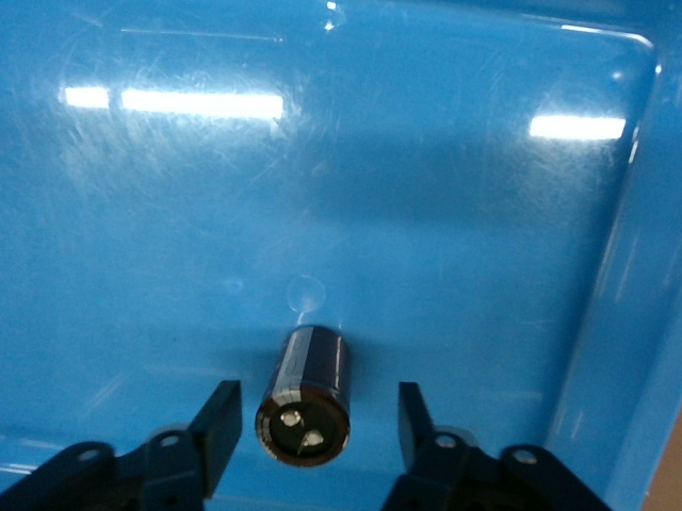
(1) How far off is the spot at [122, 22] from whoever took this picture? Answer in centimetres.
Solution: Somewhere near 13.9cm.
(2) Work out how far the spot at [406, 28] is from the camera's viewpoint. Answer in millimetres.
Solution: Its depth is about 138mm.
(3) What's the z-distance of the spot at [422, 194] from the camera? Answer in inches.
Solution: That's 6.0in.
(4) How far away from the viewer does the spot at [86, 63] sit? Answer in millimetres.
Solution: The spot at [86, 63] sits about 143mm away.
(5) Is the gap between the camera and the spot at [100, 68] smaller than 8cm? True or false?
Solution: false
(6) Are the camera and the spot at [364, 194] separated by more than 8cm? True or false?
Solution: true
